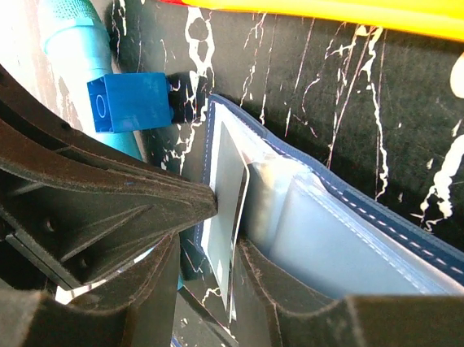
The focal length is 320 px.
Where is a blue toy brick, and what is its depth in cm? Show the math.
Pixel: (129, 101)
Endpoints: (126, 73), (133, 130)
Size in pixels = sqrt((133 - 126)**2 + (130 - 73)**2) = 57 px
Actual size ~ 3.1 cm
Distance = focal length * actual size / size in pixels = 320 * 3.1 / 57 = 17.4 cm
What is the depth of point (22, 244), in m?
0.13
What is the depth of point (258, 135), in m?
0.14
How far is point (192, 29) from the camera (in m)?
0.17
